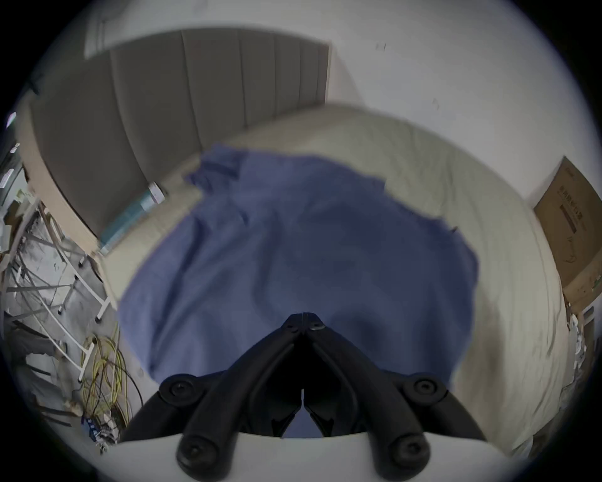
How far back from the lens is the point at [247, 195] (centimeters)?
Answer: 23.2cm or so.
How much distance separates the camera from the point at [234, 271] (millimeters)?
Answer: The point at [234, 271] sits about 165mm away.
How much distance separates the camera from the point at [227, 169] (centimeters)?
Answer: Estimated at 26.4cm.
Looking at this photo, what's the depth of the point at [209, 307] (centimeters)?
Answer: 14.4cm.
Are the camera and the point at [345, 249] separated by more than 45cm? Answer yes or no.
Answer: No.
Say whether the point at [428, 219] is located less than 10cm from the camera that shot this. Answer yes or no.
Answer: No.
